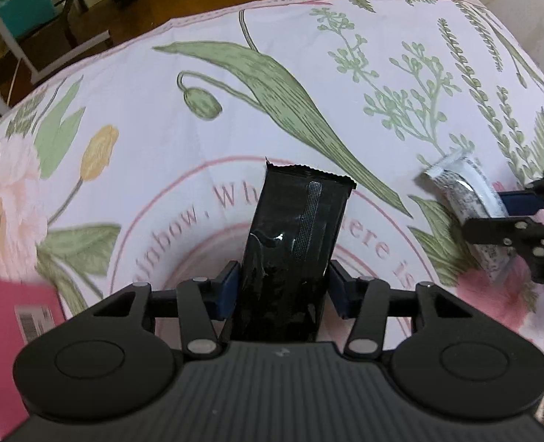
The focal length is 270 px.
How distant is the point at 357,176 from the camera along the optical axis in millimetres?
182

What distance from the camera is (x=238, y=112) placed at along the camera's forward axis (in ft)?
0.635

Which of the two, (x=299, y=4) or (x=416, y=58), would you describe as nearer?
(x=416, y=58)

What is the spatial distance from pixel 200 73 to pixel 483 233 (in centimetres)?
24.7

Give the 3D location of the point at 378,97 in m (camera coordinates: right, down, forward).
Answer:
(0.088, -0.101, 0.199)

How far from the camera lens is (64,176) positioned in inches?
7.10

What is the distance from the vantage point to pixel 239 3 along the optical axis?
833 millimetres

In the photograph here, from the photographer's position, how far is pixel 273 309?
0.139 metres

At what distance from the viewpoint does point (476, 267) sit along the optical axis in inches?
6.56

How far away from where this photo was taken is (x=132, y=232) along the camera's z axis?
0.563 feet

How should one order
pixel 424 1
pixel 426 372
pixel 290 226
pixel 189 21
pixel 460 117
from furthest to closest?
pixel 424 1
pixel 189 21
pixel 460 117
pixel 290 226
pixel 426 372

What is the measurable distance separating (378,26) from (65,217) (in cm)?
35.1

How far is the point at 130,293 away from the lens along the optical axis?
3.45 inches

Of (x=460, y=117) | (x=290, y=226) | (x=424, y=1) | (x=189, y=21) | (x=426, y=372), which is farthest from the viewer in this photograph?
(x=424, y=1)

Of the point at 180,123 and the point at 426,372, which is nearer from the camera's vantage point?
the point at 426,372

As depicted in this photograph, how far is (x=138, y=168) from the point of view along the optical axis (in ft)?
0.600

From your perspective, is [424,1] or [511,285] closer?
[511,285]

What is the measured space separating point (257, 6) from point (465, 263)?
327mm

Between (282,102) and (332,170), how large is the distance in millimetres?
66

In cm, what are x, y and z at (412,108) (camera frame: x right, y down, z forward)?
(11.8, -9.3, 19.7)

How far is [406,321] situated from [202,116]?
0.206 metres

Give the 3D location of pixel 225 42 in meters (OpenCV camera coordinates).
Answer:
(-0.045, -0.164, 0.215)

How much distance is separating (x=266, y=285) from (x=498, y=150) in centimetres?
24.3
